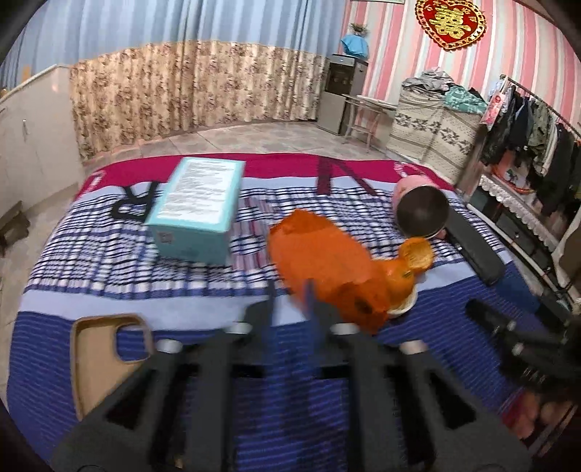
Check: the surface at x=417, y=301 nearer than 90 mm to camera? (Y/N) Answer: N.
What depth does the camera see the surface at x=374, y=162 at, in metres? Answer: 0.381 m.
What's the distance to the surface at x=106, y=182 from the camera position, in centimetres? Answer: 24.2 cm.
